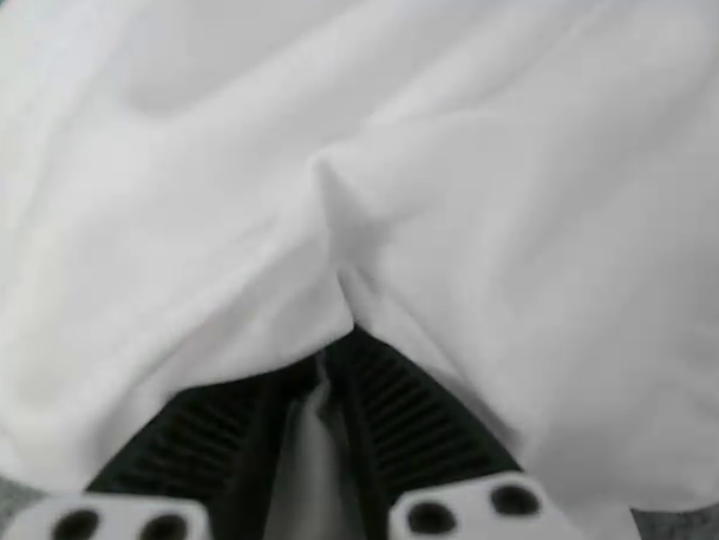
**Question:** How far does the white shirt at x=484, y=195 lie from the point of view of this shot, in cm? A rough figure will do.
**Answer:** In this image, the depth of the white shirt at x=484, y=195 is roughly 13 centimetres.

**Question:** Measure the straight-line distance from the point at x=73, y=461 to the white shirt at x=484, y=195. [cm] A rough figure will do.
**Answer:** The actual distance between the point at x=73, y=461 and the white shirt at x=484, y=195 is close to 12 centimetres.

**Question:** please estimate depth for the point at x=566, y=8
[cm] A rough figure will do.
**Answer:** The point at x=566, y=8 has a depth from the camera of 13 centimetres.

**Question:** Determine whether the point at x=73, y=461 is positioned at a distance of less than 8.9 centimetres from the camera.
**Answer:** no

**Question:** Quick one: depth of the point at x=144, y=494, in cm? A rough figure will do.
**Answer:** The point at x=144, y=494 appears at a camera distance of 9 centimetres.

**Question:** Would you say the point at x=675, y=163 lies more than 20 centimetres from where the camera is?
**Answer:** no

